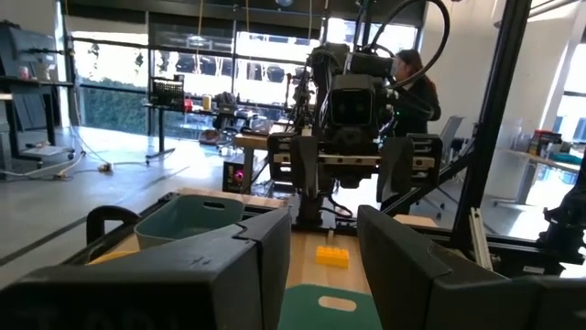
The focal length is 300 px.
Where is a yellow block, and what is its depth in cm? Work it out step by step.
Pixel: (332, 256)
Endpoints: (316, 253), (348, 258)
Apparent span = sqrt((348 - 316)**2 + (258 - 253)**2) = 32 px
Actual span ~ 6.4 cm
Depth = focal length * actual span / apparent span = 300 * 6.4 / 32 = 60.0 cm
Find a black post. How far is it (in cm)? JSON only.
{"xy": [517, 19], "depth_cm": 58.2}
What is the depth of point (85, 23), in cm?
399.8
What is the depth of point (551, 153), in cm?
321.2
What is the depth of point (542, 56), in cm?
344.6
